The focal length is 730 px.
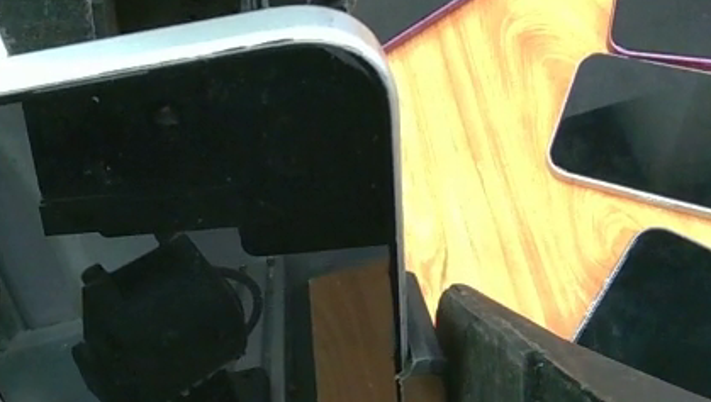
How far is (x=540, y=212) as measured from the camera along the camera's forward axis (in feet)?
1.187

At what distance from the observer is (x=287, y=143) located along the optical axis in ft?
0.312

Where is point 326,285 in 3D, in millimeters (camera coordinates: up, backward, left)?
(-13, -116, 5)

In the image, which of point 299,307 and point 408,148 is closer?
point 299,307

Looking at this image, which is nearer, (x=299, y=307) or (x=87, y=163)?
(x=87, y=163)

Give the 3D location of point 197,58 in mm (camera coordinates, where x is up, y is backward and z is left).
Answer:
(17, -83, 19)

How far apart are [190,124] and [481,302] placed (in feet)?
0.215

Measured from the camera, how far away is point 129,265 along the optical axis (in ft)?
0.355

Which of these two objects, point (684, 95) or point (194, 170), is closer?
point (194, 170)

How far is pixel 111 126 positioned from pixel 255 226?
27mm

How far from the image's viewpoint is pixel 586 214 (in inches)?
14.14

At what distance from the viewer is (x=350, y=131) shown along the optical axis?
0.312 feet

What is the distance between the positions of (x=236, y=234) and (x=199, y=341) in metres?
0.024

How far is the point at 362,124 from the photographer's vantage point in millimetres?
94

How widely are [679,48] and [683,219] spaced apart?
0.087 meters

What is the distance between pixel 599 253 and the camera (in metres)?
0.351

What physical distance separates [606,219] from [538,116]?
6.2 centimetres

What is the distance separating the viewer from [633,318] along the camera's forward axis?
33.1 cm

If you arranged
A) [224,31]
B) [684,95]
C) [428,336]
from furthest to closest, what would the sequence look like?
[684,95] → [428,336] → [224,31]

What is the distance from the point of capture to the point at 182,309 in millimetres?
115

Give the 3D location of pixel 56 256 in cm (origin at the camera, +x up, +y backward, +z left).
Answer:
(-0.8, -10.4, 4.5)

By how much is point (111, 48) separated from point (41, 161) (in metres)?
0.019

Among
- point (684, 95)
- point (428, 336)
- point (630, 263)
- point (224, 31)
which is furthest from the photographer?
point (684, 95)
